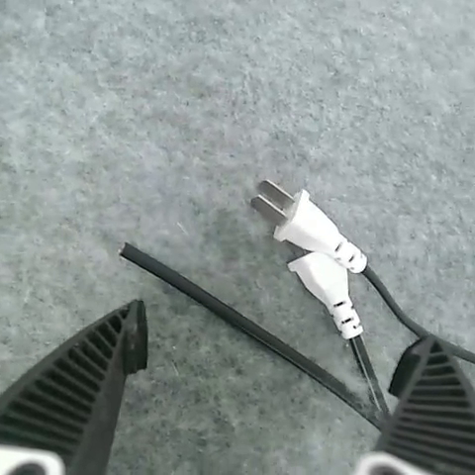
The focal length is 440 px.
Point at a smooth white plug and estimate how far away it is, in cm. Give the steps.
Position in the image: (325, 277)
Endpoints: (307, 255), (362, 326)
Span in the image = sqrt((362 - 307)^2 + (326 - 255)^2) = 90 px
Actual span ≈ 3.6 cm
Distance = focal length * actual span / span in the image = 440 * 3.6 / 90 = 17.6 cm
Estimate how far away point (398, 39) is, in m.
0.248
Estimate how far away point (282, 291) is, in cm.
17.5
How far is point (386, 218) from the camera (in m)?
0.204
